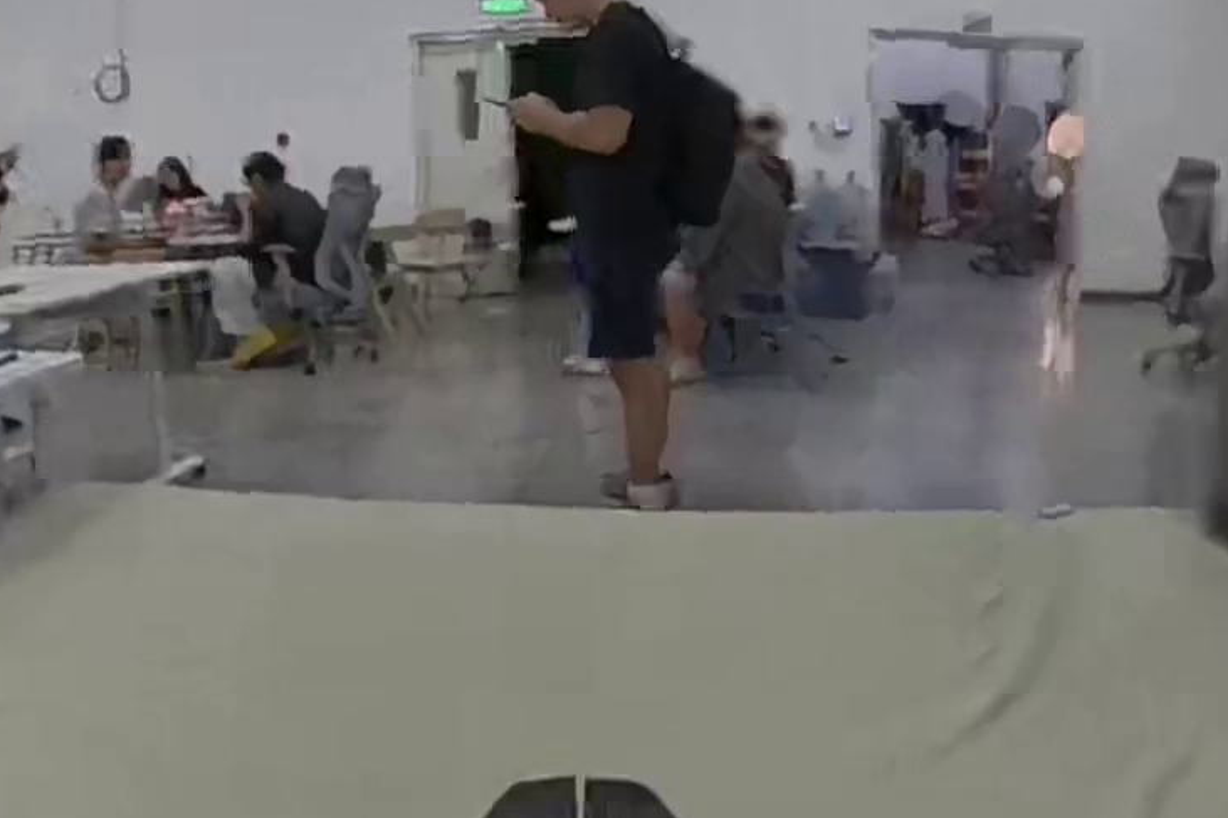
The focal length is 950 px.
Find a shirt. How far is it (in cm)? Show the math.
Location: (624, 71)
Edges: (617, 2), (621, 251)
Apparent span = √((621 − 617)² + (251 − 2)²) = 249 px
Physical span ≈ 63.9 cm
Depth = focal length × physical span / apparent span = 950 × 63.9 / 249 = 243.8 cm
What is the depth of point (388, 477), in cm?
322.6
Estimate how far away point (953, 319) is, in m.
6.090
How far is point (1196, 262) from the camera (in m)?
4.277
